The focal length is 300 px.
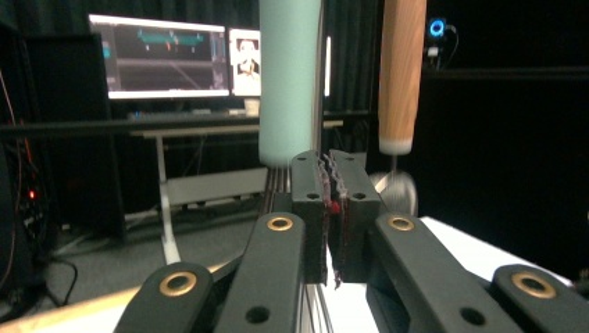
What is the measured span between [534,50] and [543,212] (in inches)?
22.59

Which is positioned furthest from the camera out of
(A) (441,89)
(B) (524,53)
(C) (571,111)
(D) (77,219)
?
(D) (77,219)

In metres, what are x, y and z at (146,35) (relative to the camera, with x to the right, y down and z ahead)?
(-0.662, -0.592, 1.350)

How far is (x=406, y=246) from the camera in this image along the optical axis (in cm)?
6.4

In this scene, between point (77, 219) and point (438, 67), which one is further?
point (77, 219)

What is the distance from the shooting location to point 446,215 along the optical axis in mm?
1395

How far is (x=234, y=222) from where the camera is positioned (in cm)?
194.6

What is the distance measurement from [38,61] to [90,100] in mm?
361

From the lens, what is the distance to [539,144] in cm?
104.6

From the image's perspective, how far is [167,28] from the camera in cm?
138.3

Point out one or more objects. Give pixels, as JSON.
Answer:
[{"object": "mint handle", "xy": [288, 82]}]

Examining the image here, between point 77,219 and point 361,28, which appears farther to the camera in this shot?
point 361,28

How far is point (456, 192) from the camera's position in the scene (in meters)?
1.341

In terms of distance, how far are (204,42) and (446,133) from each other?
4.016ft

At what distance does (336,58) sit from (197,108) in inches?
48.07

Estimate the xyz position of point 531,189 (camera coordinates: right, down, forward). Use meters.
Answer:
(0.867, 0.085, 1.085)

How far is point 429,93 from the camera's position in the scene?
4.586 feet

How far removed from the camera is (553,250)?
1.046 metres
